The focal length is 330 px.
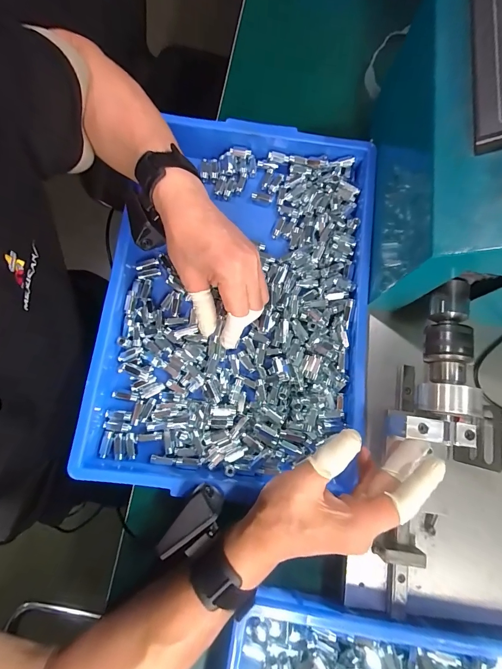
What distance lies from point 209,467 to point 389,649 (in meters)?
0.227

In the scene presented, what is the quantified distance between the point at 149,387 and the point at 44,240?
0.178 meters

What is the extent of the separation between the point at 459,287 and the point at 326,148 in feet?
0.782

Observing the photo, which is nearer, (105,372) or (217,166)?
(105,372)

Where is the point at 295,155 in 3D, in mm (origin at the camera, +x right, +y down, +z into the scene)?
(57, -231, 426)

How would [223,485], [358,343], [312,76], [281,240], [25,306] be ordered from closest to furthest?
[25,306] → [223,485] → [358,343] → [281,240] → [312,76]

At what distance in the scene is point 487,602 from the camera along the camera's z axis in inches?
12.89

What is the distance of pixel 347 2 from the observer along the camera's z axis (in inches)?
21.78

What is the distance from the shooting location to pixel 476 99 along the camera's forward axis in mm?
263

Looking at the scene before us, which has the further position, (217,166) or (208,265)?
(217,166)

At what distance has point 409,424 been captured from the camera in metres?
0.294

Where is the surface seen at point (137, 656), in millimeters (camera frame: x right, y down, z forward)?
(-86, 245, 253)

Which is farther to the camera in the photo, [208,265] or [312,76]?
[312,76]

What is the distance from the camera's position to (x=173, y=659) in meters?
0.258

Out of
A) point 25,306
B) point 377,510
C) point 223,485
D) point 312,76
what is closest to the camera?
point 377,510

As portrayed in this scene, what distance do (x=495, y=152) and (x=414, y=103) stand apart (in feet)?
1.859

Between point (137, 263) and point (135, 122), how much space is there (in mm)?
146

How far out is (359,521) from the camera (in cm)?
24.6

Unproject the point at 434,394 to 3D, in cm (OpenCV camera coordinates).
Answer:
(15.9, 5.2, 28.8)

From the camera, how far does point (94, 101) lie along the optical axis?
33.6cm

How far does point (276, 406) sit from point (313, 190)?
275mm

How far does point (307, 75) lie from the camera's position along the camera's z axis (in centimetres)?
72.6

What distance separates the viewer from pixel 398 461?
282 mm
